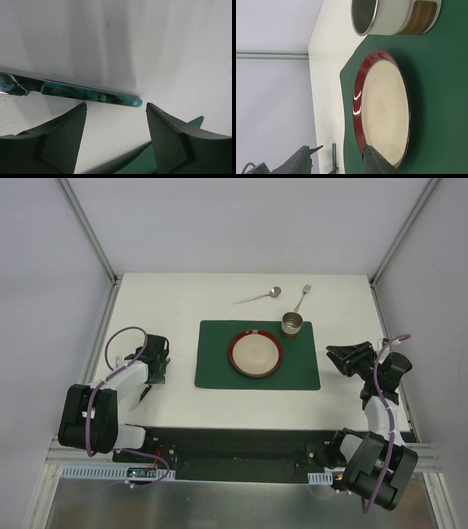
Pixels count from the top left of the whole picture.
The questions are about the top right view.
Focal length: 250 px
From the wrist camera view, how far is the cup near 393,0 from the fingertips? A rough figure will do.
approx. 18 centimeters
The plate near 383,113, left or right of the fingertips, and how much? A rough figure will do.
7 centimeters right
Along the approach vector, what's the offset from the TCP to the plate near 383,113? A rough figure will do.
approx. 18 centimeters
